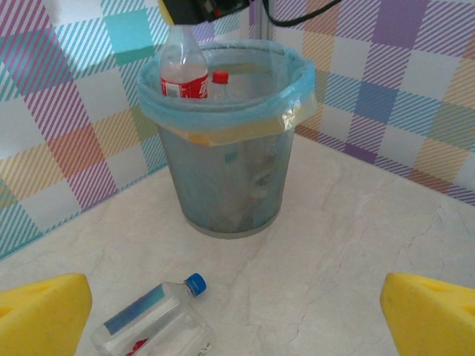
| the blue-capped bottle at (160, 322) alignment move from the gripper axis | Left 9.8cm, then down 27.5cm. |
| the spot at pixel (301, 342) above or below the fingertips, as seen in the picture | Below. |
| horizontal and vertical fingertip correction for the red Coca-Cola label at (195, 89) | Left 4.9cm, then up 1.1cm. |
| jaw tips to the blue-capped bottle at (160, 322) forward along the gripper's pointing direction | 19.9cm. |
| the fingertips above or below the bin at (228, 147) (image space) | Below. |
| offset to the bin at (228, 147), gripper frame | Left 0.7cm, then down 6.6cm, then forward 31.2cm. |
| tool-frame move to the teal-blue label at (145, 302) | Left 12.4cm, then down 26.3cm, then forward 22.3cm. |
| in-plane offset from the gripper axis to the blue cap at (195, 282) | Left 5.7cm, then down 26.1cm. |
